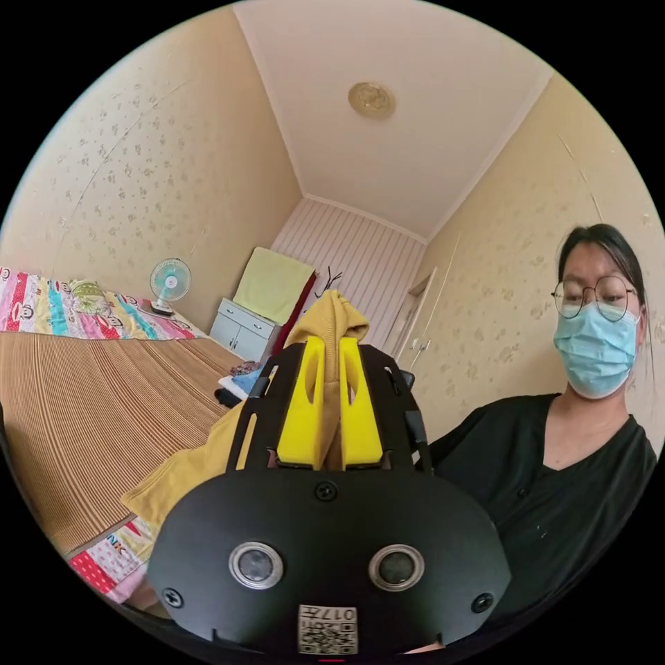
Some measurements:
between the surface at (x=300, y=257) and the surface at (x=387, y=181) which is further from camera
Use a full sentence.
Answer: Comparing the surface at (x=300, y=257) with the surface at (x=387, y=181), the object at greater depth is the surface at (x=300, y=257).
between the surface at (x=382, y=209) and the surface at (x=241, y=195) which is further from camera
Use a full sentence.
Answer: Comparing the surface at (x=382, y=209) with the surface at (x=241, y=195), the object at greater depth is the surface at (x=382, y=209).
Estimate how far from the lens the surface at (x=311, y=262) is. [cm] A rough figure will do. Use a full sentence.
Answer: Along the camera's viewing axis, the surface at (x=311, y=262) is 291 cm out.
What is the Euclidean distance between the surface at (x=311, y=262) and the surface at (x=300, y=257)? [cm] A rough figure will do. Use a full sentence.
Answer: Measured point to point, the surface at (x=311, y=262) and the surface at (x=300, y=257) are 21 cm apart.
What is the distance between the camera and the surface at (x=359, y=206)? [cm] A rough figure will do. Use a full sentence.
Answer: The surface at (x=359, y=206) sits 281 cm from the camera.
